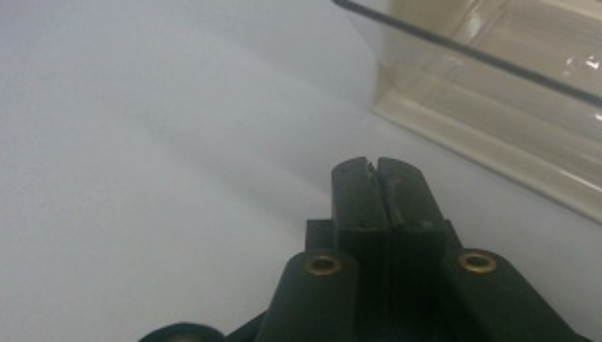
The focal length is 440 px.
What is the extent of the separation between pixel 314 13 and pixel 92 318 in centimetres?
18.4

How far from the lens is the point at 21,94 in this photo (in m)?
0.245

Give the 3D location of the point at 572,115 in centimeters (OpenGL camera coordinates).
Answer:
(11.8, 2.4, -18.3)

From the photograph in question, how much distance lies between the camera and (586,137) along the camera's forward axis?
175 mm

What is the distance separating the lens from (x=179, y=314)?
163 mm

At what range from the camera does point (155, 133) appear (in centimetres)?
21.6

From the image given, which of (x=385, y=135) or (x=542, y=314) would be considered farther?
(x=385, y=135)

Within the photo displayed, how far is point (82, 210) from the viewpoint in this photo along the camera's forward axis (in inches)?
7.75

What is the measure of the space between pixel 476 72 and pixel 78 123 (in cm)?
19.3

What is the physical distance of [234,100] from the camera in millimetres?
220

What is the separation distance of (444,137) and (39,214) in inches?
6.98

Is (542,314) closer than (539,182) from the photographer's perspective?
Yes

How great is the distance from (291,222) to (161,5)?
0.559 ft

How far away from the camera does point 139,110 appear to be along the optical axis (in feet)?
0.743

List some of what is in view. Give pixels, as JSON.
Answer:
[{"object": "clear box", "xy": [564, 88]}]

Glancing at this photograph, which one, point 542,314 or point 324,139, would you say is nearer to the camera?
point 542,314

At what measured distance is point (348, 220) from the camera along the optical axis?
85 millimetres

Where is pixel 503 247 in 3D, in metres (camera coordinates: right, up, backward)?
(0.076, -0.028, -0.157)
